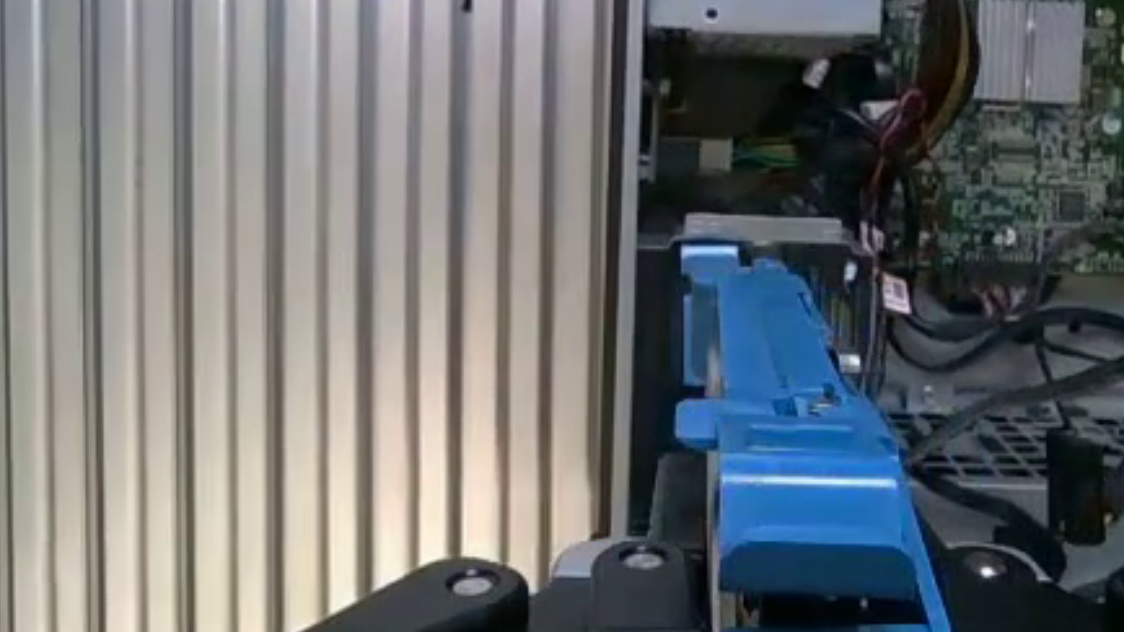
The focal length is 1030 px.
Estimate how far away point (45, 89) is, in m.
0.46
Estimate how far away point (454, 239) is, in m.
0.46
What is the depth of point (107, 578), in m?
0.46
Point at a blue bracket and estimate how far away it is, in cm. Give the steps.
Pixel: (811, 519)
Edge pixels: (716, 521), (907, 487)
Size in the image = √((907 − 716)² + (521 − 487)²) = 194 px
Real size ≈ 2.0 cm
Depth = focal length × real size ÷ size in the image = 1030 × 2.0 ÷ 194 = 10.6 cm
